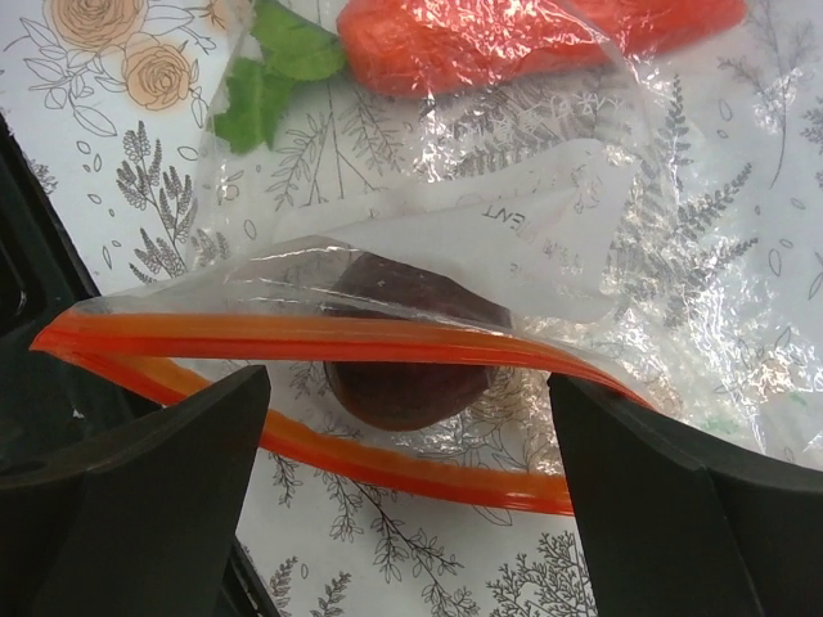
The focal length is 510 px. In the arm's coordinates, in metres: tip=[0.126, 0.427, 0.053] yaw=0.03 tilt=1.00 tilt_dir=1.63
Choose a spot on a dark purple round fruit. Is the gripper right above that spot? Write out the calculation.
Dark purple round fruit: at (392, 395)
Spot straight below the gripper: (407, 379)
Error right in the picture: about -0.004 m
Error up in the picture: about -0.005 m
Picture right, in the arm's axes = (cos(yaw), sin(yaw)) = (cos(0.03), sin(0.03)) = (1.000, 0.030)
Picture up, in the arm's axes = (-sin(yaw), cos(yaw)) = (-0.030, 1.000)
Move = error right * picture right + error up * picture up = -0.004 * (1.000, 0.030) + (-0.005) * (-0.030, 1.000) = (-0.004, -0.005) m
Target = tip + move = (0.126, 0.427) + (-0.004, -0.005) = (0.122, 0.422) m
Distance to move = sqrt((-0.004)^2 + (-0.005)^2) = 0.006 m
Lined up (within 0.02 m)? 0.006 < 0.02, so yes
